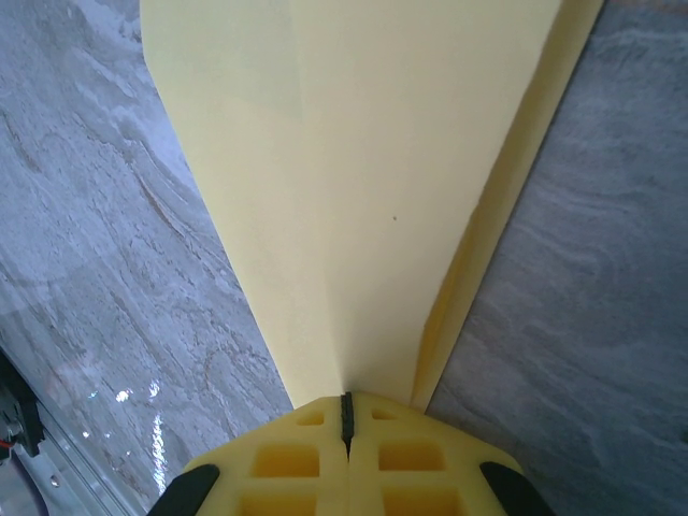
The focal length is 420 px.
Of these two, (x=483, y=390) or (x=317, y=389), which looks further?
(x=317, y=389)

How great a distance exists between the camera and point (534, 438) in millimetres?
70

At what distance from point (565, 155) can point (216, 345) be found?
10.4 centimetres

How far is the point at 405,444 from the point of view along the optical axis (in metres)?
0.071

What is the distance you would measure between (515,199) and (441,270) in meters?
0.017

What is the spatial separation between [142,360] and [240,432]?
0.185 feet

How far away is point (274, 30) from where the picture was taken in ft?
0.248

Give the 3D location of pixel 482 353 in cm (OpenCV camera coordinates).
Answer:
(2.3, 1.6, 7.1)

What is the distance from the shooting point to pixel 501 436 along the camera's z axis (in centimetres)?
7.4

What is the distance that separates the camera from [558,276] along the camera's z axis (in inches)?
2.37

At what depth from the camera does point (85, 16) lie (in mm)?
114

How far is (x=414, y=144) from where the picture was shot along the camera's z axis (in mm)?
65

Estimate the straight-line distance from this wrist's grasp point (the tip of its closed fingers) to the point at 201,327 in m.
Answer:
0.057

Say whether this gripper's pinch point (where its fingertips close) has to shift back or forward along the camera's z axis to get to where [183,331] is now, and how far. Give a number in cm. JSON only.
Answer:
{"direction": "forward", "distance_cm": 4.0}

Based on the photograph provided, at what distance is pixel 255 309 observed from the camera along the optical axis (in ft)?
0.347

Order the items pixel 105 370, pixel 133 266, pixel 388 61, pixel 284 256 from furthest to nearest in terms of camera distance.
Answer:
pixel 105 370 > pixel 133 266 > pixel 284 256 > pixel 388 61

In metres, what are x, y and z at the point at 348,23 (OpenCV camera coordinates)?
(0.001, -0.037, 0.066)

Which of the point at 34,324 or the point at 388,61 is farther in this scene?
the point at 34,324

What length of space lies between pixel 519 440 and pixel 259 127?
0.249 feet

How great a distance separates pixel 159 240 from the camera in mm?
125

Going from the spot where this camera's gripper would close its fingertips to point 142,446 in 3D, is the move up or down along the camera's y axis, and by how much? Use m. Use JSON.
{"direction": "down", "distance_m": 0.050}

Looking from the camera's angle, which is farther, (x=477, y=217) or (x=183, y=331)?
(x=183, y=331)

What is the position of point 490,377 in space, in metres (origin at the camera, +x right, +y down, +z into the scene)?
(0.025, 0.020, 0.072)

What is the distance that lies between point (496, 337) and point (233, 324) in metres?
0.072

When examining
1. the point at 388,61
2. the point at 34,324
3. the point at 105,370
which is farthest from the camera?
the point at 34,324

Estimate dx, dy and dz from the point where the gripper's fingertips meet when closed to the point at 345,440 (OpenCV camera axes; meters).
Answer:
(-0.001, -0.005, -0.023)

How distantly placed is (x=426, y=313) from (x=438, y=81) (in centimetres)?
3.8
